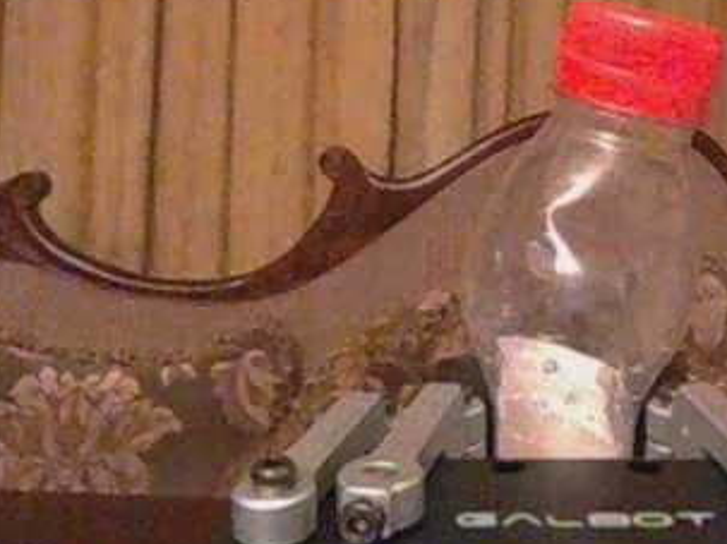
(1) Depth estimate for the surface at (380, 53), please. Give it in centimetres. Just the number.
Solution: 219.0
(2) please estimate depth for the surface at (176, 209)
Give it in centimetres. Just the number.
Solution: 233.2
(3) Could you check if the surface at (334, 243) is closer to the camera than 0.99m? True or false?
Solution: False.
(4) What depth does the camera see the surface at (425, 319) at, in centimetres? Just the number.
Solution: 153.2
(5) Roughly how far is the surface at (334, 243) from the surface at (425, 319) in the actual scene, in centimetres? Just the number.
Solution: 32.8
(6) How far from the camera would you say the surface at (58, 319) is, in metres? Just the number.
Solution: 1.733
